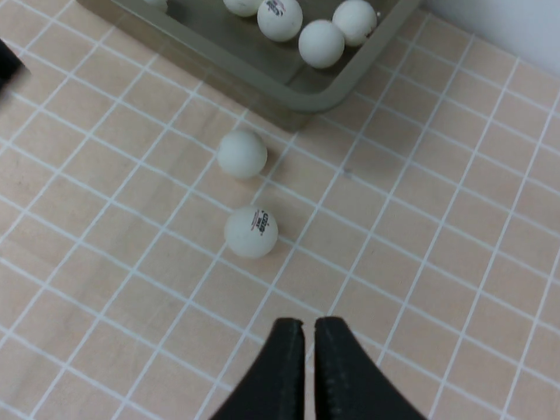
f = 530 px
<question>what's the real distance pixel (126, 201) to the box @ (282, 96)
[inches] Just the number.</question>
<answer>5.9</answer>
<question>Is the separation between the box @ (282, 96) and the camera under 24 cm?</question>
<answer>no</answer>
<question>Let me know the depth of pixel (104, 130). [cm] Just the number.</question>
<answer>44.0</answer>
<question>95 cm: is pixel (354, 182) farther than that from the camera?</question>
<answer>no</answer>
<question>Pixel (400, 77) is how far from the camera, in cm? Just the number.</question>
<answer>48.9</answer>
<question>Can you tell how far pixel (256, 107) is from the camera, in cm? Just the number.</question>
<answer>44.0</answer>
